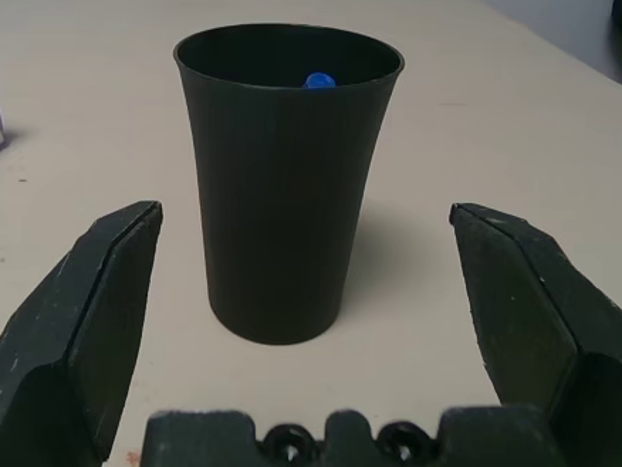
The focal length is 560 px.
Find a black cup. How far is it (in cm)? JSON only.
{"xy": [284, 175], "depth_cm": 18.8}
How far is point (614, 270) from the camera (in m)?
0.281
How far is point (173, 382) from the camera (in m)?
0.213
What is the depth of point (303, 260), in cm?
21.0
